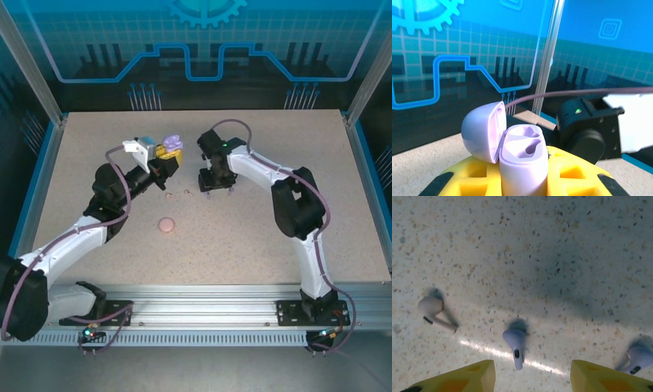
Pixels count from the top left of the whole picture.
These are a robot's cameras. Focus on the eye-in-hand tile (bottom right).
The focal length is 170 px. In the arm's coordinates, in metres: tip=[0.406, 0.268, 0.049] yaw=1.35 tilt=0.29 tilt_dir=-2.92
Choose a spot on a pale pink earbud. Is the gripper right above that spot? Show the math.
Pale pink earbud: at (431, 307)
Where the gripper would land: (538, 341)
Offset right in the picture ≈ -0.075 m
Offset up in the picture ≈ 0.027 m
Picture right, in the arm's axes = (cos(yaw), sin(yaw)) = (cos(1.35), sin(1.35)) = (0.219, 0.976)
Picture up, in the arm's axes = (-sin(yaw), cos(yaw)) = (-0.976, 0.219)
Move = offset right × picture right + offset up × picture up = -0.075 × (0.219, 0.976) + 0.027 × (-0.976, 0.219) = (-0.043, -0.067) m
Goal = tip + move = (0.406, 0.268) + (-0.043, -0.067) = (0.363, 0.201) m
Length of the move = √((-0.043)² + (-0.067)²) = 0.080 m
Lined up (within 0.02 m)? 0.080 ≥ 0.02, so no
